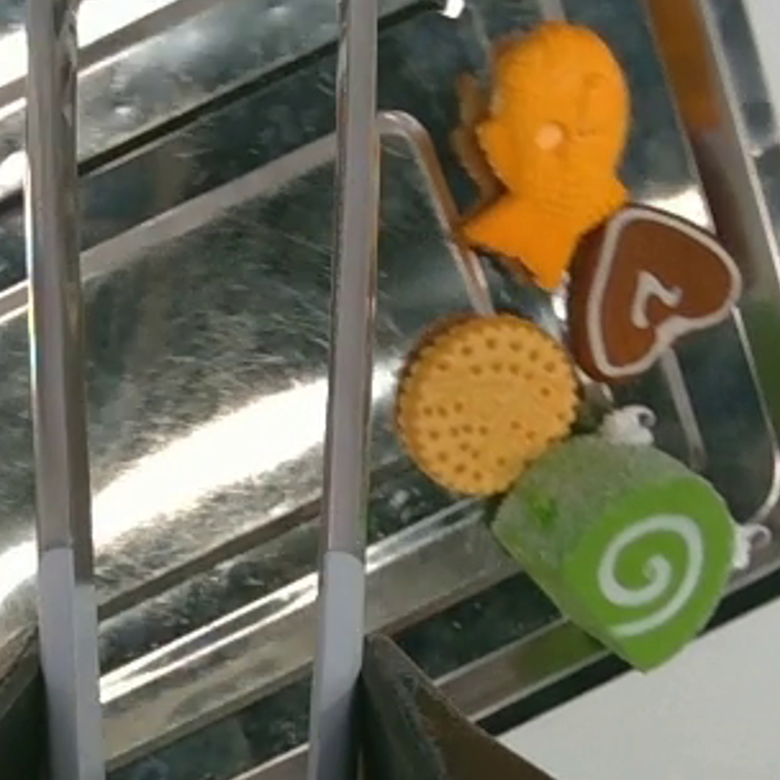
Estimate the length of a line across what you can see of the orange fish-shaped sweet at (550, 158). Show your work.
Actual size ≈ 6.2 cm
Opposite edges: (535, 281), (568, 24)
Size in pixels = √((568 − 535)² + (281 − 24)²) = 259 px
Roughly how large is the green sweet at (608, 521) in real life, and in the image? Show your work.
Actual size ≈ 6.4 cm
Opposite edges: (544, 457), (707, 620)
Size in pixels = √((707 − 544)² + (620 − 457)²) = 231 px
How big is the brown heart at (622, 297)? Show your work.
Actual size ≈ 4.6 cm
Opposite edges: (568, 333), (712, 239)
Size in pixels = √((712 − 568)² + (333 − 239)²) = 172 px
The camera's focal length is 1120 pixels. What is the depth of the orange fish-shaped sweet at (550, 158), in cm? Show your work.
Depth = focal length × actual size ÷ size in pixels = 1120 × 6.2 ÷ 259 = 26.8 cm
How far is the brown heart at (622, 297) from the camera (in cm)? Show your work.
Depth = focal length × actual size ÷ size in pixels = 1120 × 4.6 ÷ 172 = 30.0 cm
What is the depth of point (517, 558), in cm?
30.3
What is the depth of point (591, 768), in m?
0.35
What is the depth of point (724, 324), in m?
0.31
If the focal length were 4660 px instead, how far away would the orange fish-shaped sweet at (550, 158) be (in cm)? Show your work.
Depth = focal length × actual size ÷ size in pixels = 4660 × 6.2 ÷ 259 = 111.6 cm
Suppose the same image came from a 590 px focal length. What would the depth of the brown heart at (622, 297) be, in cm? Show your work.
Depth = focal length × actual size ÷ size in pixels = 590 × 4.6 ÷ 172 = 15.8 cm
